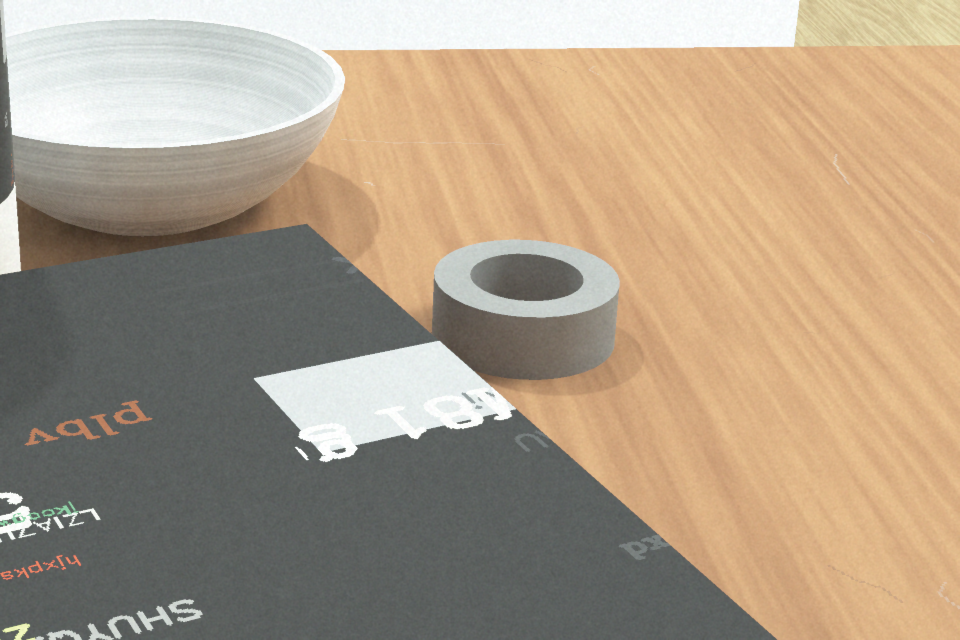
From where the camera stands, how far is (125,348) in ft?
1.496

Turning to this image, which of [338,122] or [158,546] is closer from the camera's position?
[158,546]

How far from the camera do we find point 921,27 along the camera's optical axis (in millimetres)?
1531

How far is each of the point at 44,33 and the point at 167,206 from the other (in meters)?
0.112

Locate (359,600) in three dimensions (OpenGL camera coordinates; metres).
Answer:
(-0.023, -0.054, -0.365)

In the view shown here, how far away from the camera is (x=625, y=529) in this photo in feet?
1.289

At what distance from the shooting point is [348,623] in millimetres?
358

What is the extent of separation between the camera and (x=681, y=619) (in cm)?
36.5

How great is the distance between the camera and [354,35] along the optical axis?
9.509ft

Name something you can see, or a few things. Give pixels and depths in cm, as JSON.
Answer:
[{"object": "bowl", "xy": [162, 105], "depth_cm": 65.7}]

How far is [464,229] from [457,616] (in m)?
0.265

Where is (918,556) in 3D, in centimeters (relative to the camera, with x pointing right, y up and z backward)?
(10.3, -5.6, -44.9)

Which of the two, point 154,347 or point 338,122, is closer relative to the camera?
point 154,347

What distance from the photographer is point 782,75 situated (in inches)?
30.31

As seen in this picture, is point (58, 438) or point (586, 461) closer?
point (58, 438)

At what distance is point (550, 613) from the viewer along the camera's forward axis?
364 mm

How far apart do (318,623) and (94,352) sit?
0.406ft

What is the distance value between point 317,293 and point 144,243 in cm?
12.2
